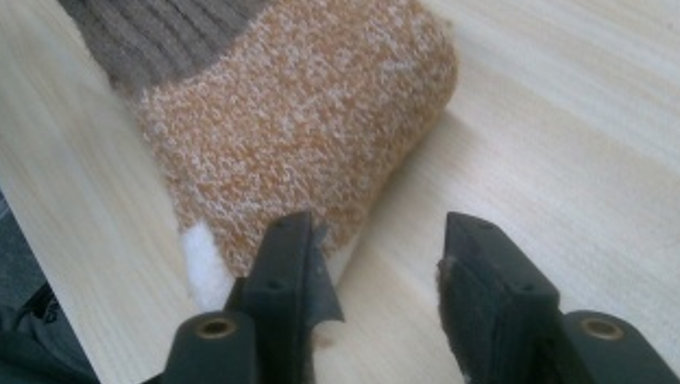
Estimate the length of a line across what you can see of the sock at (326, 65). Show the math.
Actual size ≈ 9.9 cm
Edges: (152, 146), (433, 17)
Apparent size = √((433 − 152)² + (146 − 17)²) = 309 px
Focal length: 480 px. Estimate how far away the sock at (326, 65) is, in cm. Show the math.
Distance = focal length × actual size ÷ apparent size = 480 × 9.9 ÷ 309 = 15.4 cm
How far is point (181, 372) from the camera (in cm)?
6.0
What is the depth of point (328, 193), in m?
0.13
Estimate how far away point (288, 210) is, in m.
0.12
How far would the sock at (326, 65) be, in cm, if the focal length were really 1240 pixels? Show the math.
Distance = focal length × actual size ÷ apparent size = 1240 × 9.9 ÷ 309 = 39.7 cm
